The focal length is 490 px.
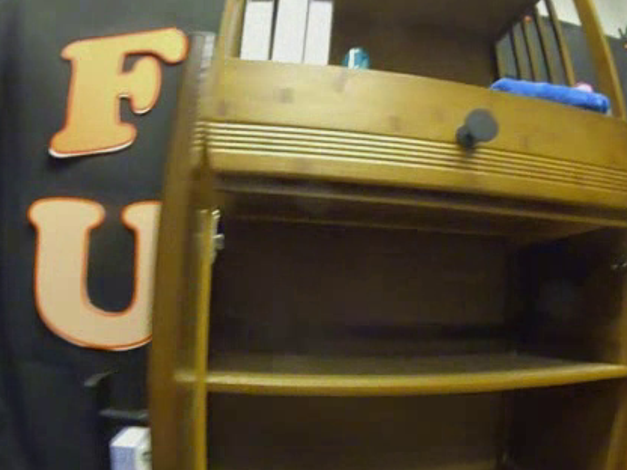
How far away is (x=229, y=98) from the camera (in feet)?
1.541

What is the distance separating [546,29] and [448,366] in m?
0.707

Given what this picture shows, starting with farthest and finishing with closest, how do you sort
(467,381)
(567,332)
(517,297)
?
(517,297) > (567,332) > (467,381)

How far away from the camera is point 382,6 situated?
844mm

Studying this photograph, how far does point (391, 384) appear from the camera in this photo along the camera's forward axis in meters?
0.444

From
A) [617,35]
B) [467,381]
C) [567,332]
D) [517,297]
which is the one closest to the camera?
[467,381]

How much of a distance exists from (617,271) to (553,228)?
0.111 metres

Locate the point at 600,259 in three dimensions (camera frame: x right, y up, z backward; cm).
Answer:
(39.4, -3.6, -57.9)

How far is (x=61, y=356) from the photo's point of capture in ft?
2.593

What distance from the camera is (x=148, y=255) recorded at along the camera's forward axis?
0.802 metres

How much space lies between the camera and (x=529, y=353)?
704 millimetres

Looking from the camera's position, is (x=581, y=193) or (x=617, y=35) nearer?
(x=581, y=193)

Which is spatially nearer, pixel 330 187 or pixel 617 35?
pixel 330 187

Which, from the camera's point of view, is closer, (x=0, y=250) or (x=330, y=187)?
(x=330, y=187)

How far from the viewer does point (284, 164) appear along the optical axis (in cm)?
45.7

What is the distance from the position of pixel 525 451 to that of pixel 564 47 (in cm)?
79.8

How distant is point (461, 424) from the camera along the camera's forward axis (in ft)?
2.639

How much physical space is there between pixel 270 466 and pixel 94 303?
453 millimetres

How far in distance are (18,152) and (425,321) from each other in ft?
2.753

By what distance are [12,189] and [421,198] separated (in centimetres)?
76.5

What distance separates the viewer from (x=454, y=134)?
1.602 feet

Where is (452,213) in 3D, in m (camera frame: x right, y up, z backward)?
(0.153, 0.028, -0.512)

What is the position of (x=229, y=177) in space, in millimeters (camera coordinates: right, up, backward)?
(-80, 64, -456)
